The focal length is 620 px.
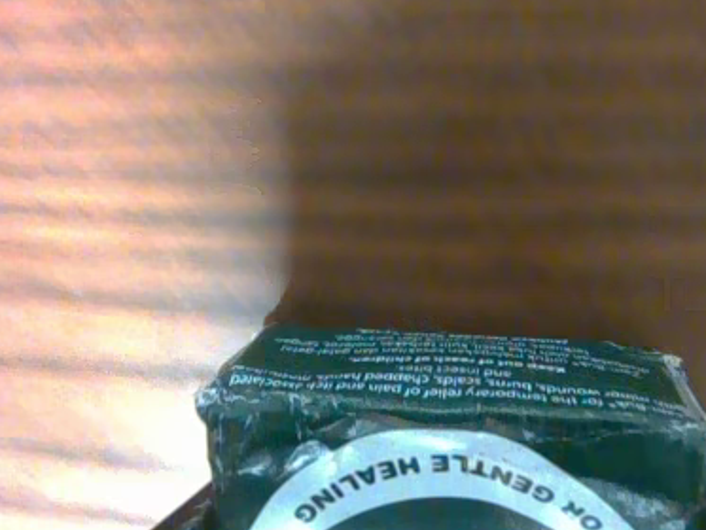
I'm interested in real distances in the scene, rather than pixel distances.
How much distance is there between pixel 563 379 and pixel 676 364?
2.2cm

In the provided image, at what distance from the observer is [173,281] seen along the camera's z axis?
0.326 feet

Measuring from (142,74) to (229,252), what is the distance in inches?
1.09

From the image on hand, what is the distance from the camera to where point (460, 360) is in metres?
0.077

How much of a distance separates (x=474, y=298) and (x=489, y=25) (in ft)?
0.123

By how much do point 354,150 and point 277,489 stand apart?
0.046 m

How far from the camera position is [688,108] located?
7.7 cm

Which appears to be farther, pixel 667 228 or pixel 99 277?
pixel 99 277

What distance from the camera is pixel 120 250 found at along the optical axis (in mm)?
100

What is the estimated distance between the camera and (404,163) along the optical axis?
8.8 cm

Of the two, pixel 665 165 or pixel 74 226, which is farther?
pixel 74 226

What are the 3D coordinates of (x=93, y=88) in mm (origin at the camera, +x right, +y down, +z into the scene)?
(-37, -25, 95)

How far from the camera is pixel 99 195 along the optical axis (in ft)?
0.325

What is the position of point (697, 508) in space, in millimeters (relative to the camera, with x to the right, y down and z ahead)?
(39, 28, 64)

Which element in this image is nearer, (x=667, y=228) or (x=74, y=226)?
(x=667, y=228)

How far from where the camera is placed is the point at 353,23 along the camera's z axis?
0.280 ft

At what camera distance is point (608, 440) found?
0.063m

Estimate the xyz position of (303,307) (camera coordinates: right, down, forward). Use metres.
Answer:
(-0.007, 0.007, 0.095)

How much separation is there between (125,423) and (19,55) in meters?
0.058

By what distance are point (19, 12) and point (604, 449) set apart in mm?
98

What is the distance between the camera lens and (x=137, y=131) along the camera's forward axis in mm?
95
